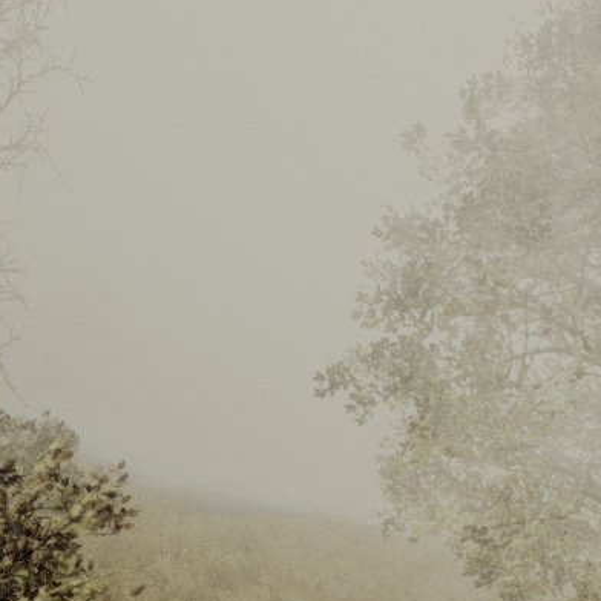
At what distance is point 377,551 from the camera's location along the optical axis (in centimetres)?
1390

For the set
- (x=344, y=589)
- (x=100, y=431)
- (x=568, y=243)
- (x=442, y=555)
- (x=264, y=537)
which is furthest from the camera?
(x=100, y=431)

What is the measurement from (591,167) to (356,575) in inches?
390

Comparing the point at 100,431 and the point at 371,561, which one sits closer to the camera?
the point at 371,561

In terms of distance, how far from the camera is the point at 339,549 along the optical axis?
14.1 metres

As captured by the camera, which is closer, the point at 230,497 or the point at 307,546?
the point at 307,546

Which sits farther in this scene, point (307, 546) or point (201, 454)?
point (201, 454)

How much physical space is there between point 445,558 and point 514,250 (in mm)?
10349

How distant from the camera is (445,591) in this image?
12038 mm

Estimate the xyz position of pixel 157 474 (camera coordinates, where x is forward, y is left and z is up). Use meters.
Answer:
(20.84, 6.31, -7.69)

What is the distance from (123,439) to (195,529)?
2289 cm

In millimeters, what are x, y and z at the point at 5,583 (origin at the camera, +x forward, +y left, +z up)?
(3572, 2281, -2191)

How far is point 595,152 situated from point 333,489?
28.3 m

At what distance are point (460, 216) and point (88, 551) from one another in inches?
380

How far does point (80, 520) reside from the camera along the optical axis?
14.4ft

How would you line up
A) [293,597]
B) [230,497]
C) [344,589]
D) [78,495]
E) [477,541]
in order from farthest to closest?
[230,497]
[344,589]
[293,597]
[477,541]
[78,495]
